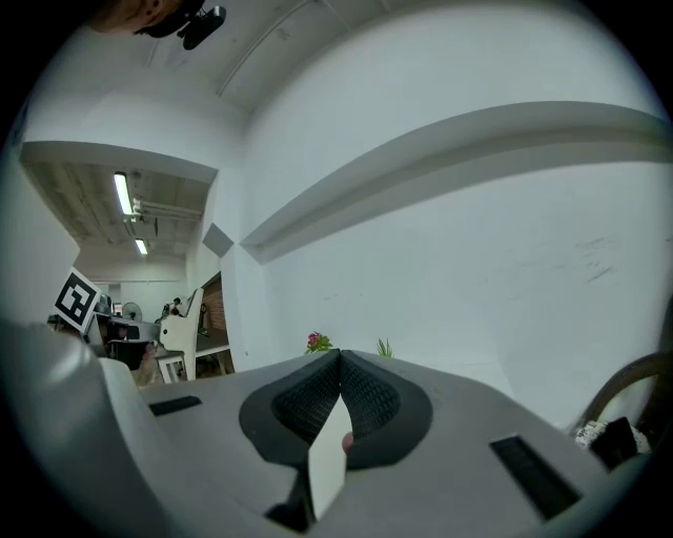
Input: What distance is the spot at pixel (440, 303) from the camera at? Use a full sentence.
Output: The spot at pixel (440, 303) lies at roughly 46.2 cm from the camera.
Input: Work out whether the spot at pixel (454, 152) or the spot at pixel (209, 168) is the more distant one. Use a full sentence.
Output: Of the two, the spot at pixel (454, 152) and the spot at pixel (209, 168), the farther is the spot at pixel (209, 168).
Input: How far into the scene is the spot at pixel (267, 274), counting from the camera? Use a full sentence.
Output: The distance between the lens and the spot at pixel (267, 274) is 105.8 cm.
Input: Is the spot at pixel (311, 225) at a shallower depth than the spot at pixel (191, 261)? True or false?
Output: true
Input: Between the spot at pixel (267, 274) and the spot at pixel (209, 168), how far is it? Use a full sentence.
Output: The distance from the spot at pixel (209, 168) to the spot at pixel (267, 274) is 105.1 cm.
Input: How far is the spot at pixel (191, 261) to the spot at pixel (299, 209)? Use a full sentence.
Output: The estimated distance from the spot at pixel (299, 209) to the spot at pixel (191, 261) is 437.9 cm.
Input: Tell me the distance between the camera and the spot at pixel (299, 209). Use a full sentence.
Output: The image puts the spot at pixel (299, 209) at a depth of 75.0 cm.
